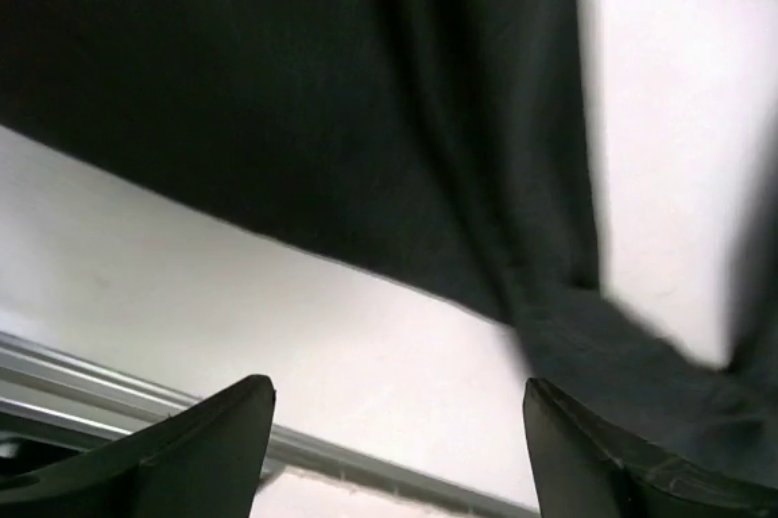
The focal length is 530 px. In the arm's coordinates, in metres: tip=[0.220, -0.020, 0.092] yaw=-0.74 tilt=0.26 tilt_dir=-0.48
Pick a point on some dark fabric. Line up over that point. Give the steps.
Dark fabric: at (331, 135)
Spot straight below the gripper: (346, 210)
Gap right in the picture: about -0.002 m
Gap up in the picture: about 0.031 m
Picture right, in the arm's axes = (cos(yaw), sin(yaw)) = (cos(-0.74), sin(-0.74)) = (0.738, -0.674)
Picture up, in the arm's axes = (-sin(yaw), cos(yaw)) = (0.674, 0.738)
Move = gap right * picture right + gap up * picture up = -0.002 * (0.738, -0.674) + 0.031 * (0.674, 0.738) = (0.019, 0.024) m
Target = tip + move = (0.220, -0.020) + (0.019, 0.024) = (0.239, 0.004) m
Length of the move = sqrt(0.019^2 + 0.024^2) = 0.031 m
Lined up before the move (within 0.02 m)? 0.031 >= 0.02, so no
